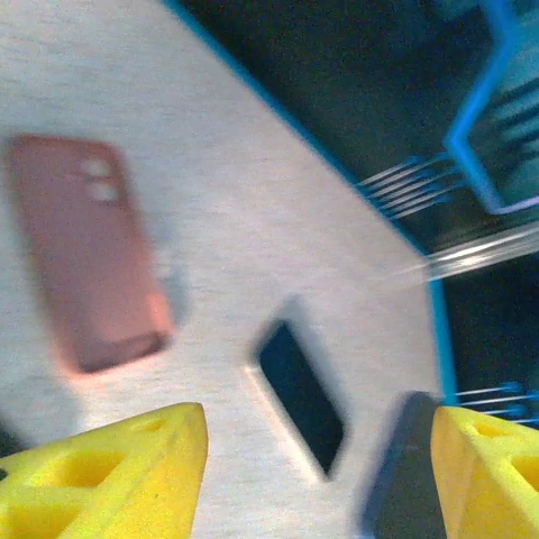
Q1. How much space is there between your fingertips and the pink case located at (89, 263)?
A1. Around 233 mm, I'd say.

Q2. The blurred dark slab: nearer than 200 mm to the end effector's fingertips? Reply YES or NO.
A2. NO.

